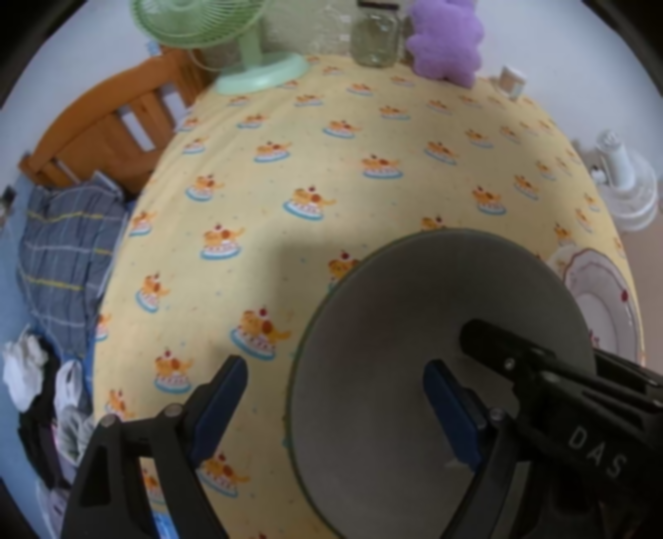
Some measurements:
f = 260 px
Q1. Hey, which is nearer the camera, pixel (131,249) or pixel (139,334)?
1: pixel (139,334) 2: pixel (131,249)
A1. 1

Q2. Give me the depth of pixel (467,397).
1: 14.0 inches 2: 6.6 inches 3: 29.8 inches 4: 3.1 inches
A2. 4

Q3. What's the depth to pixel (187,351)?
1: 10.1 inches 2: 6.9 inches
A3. 2

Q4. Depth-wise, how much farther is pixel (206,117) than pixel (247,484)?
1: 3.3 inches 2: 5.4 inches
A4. 2

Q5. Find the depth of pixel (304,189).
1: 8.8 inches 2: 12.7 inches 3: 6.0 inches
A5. 1

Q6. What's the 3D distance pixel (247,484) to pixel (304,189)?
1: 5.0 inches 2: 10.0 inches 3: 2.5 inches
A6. 2

